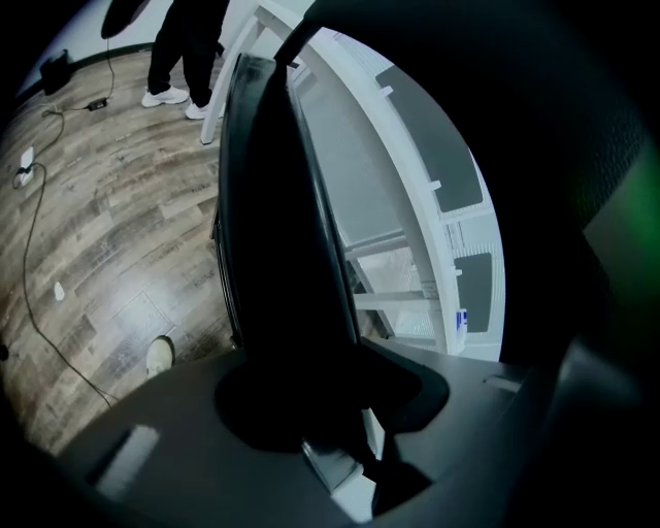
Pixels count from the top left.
I'd like the distance from the camera to point (187, 259).
Answer:
0.538 meters
Check whether point (352, 244) lies at a greater depth than point (442, 209). (yes/no)
Answer:
Yes
From the camera, how far is point (358, 272)?
Answer:
1.354 meters
How far into the scene is point (191, 294), counting from the camera?
Answer:
0.529 meters
Report the depth value at point (392, 215).
Answer:
0.930 meters
how far apart point (191, 294) and point (187, 259)
Answer:
0.153 meters
